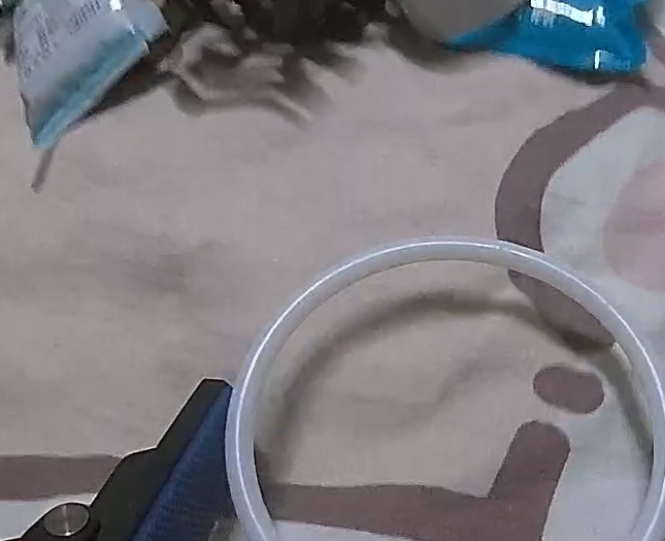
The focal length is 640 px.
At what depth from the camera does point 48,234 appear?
179 mm

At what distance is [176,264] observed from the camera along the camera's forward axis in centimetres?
16.2

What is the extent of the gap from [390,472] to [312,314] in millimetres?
41

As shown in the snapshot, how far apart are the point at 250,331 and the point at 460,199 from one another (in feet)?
0.198

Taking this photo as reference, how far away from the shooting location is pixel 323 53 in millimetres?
195

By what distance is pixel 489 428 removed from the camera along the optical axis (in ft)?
0.400

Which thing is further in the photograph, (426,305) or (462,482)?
(426,305)

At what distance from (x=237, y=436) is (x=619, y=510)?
0.073 meters

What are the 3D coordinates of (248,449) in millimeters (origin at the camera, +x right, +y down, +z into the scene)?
(-16, 33, 114)

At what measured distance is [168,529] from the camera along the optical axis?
8.8cm

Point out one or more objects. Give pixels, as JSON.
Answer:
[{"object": "white ring", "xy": [454, 449]}]

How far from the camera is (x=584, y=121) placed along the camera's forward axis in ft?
0.523

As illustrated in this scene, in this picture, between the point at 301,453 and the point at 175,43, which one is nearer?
the point at 301,453

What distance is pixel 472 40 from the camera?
179mm

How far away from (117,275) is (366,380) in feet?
0.245

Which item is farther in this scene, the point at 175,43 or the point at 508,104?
the point at 175,43

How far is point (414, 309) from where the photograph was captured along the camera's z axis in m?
0.141

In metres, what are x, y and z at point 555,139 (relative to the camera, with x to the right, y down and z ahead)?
(0.058, -0.034, 0.158)
